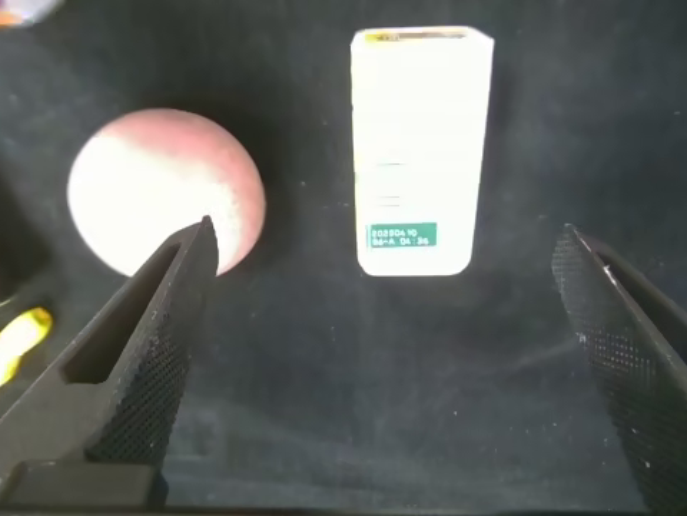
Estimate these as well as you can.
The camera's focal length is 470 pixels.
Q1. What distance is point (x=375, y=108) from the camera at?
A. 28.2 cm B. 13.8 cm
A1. B.

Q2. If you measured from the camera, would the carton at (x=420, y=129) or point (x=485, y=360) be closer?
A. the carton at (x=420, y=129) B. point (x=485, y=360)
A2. A.

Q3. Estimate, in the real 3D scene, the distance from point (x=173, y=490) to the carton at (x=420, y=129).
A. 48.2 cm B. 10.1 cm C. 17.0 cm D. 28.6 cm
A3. D.

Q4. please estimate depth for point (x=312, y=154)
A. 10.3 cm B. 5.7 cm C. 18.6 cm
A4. C.

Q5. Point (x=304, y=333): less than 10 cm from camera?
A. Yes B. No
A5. B.

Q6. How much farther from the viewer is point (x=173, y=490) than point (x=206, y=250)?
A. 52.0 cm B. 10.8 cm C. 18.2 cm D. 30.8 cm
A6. C.

